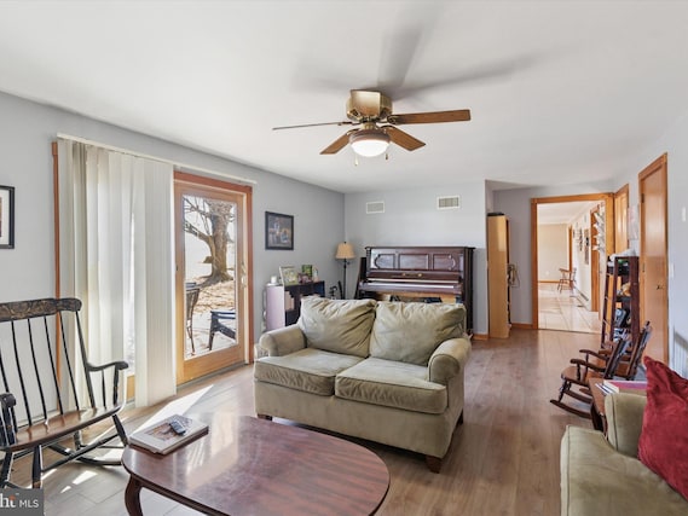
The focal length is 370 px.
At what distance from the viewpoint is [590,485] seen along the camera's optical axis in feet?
4.18

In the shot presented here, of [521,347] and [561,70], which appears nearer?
[561,70]

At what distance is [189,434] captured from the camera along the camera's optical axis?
1776mm

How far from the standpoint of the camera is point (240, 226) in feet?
14.5

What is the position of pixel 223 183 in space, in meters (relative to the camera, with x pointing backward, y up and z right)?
(-4.10, 0.84, -1.35)

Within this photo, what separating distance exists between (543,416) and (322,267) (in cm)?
374

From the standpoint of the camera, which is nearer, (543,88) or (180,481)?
(180,481)

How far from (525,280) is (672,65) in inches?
171

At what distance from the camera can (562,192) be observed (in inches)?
225

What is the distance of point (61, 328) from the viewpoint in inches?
105

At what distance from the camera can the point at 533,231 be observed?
19.4ft

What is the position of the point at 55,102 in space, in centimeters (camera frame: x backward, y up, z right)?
(-259, 110, -203)

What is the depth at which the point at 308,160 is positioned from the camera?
419cm

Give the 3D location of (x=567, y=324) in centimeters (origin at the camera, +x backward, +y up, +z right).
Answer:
(-627, -114, 385)

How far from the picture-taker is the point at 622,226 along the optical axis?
4.88 meters

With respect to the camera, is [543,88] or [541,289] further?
[541,289]

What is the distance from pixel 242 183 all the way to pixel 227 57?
2438mm

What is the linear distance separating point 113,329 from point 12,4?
2.20 meters

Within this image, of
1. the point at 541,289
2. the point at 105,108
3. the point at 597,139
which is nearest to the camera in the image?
the point at 105,108

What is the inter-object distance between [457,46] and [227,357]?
12.3 feet

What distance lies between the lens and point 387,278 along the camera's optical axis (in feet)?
18.5

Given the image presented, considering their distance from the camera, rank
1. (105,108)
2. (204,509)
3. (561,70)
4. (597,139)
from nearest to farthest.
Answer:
(204,509), (561,70), (105,108), (597,139)

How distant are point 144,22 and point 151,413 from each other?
283 cm
